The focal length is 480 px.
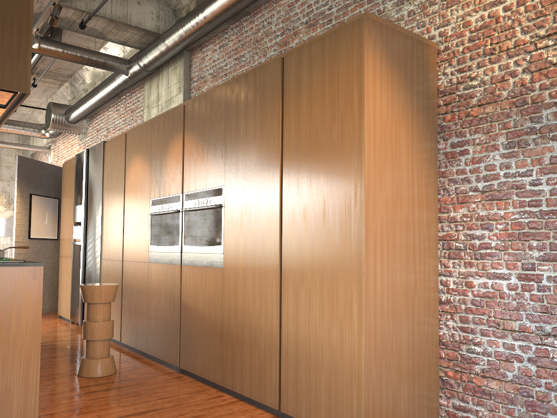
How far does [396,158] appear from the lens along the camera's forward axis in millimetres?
3493

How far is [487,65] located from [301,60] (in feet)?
4.58

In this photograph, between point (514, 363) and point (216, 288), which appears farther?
point (216, 288)

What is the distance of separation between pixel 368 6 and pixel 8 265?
3.78 m

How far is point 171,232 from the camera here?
18.3ft

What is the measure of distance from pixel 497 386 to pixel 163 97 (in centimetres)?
639

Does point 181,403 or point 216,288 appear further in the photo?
point 216,288

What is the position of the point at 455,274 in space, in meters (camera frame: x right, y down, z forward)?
(1.36, 0.38, 3.72)

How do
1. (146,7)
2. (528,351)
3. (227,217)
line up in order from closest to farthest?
(528,351) < (227,217) < (146,7)

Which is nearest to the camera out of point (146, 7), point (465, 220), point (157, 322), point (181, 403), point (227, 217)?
point (465, 220)

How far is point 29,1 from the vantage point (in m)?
3.59

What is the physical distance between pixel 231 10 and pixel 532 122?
3815mm

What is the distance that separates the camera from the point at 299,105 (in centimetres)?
384

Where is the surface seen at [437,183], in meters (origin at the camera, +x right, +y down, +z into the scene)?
(1.26, -0.32, 3.81)

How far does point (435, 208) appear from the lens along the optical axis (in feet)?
12.4

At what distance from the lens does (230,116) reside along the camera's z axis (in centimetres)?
465

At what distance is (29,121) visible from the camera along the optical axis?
14876mm

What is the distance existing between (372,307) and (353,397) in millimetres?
623

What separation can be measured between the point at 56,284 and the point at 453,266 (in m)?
9.12

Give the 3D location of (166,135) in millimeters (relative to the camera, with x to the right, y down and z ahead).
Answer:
(-1335, -1066, 5756)

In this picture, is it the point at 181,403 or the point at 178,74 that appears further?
the point at 178,74

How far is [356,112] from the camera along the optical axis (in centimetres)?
335

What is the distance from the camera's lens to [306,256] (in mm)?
3707
